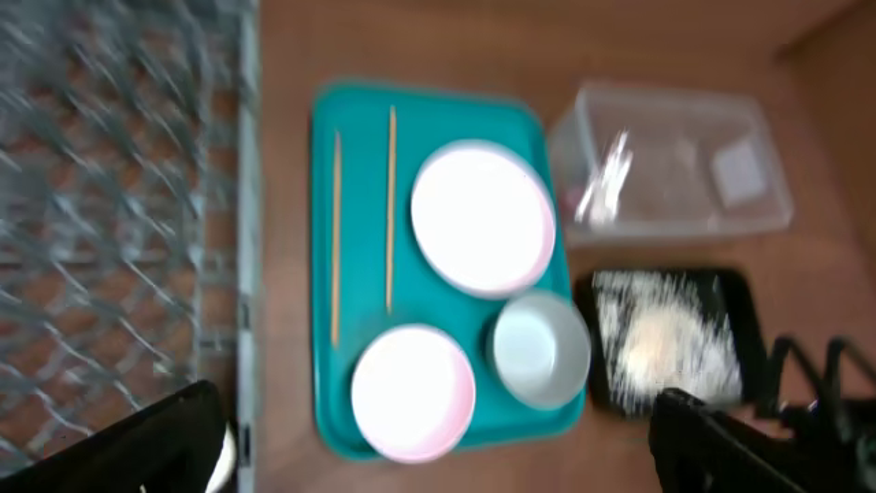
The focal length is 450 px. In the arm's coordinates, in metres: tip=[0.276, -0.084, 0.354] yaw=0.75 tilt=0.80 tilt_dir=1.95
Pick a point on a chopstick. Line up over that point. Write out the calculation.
Chopstick: at (336, 207)
Spot straight below the gripper: (303, 379)
Gap right in the image ≈ 0.018 m
Gap up in the image ≈ 0.179 m
Image right, in the arm's axes = (cos(yaw), sin(yaw)) = (cos(0.75), sin(0.75)) = (0.732, 0.682)
Image up, in the arm's axes = (-sin(yaw), cos(yaw)) = (-0.682, 0.732)
Move = gap right × image right + gap up × image up = 0.018 × (0.732, 0.682) + 0.179 × (-0.682, 0.732) = (-0.109, 0.143) m
New position = tip + move = (0.276, -0.084) + (-0.109, 0.143) = (0.167, 0.059) m
Length of the move = √((-0.109)² + 0.143²) = 0.180 m
Already lined up (within 0.02 m)? 0.180 ≥ 0.02, so no
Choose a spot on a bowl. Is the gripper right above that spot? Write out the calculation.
Bowl: at (412, 395)
Spot straight below the gripper: (303, 379)
Gap right in the image ≈ 0.102 m
Gap up in the image ≈ -0.013 m
Image right, in the arm's axes = (cos(yaw), sin(yaw)) = (cos(0.75), sin(0.75)) = (0.732, 0.682)
Image up, in the arm's axes = (-sin(yaw), cos(yaw)) = (-0.682, 0.732)
Move = gap right × image right + gap up × image up = 0.102 × (0.732, 0.682) + (-0.013) × (-0.682, 0.732) = (0.084, 0.060) m
New position = tip + move = (0.276, -0.084) + (0.084, 0.060) = (0.360, -0.024) m
Length of the move = √(0.084² + 0.060²) = 0.103 m
Lined up (within 0.02 m)? 0.103 ≥ 0.02, so no
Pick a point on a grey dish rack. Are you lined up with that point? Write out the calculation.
Grey dish rack: at (132, 166)
Spot straight below the gripper: (303, 379)
Gap right in the image ≈ -0.174 m
Gap up in the image ≈ 0.191 m
Image right, in the arm's axes = (cos(yaw), sin(yaw)) = (cos(0.75), sin(0.75)) = (0.732, 0.682)
Image up, in the arm's axes = (-sin(yaw), cos(yaw)) = (-0.682, 0.732)
Move = gap right × image right + gap up × image up = -0.174 × (0.732, 0.682) + 0.191 × (-0.682, 0.732) = (-0.258, 0.021) m
New position = tip + move = (0.276, -0.084) + (-0.258, 0.021) = (0.018, -0.063) m
Length of the move = √((-0.258)² + 0.021²) = 0.259 m
Lined up (within 0.02 m)? 0.259 ≥ 0.02, so no
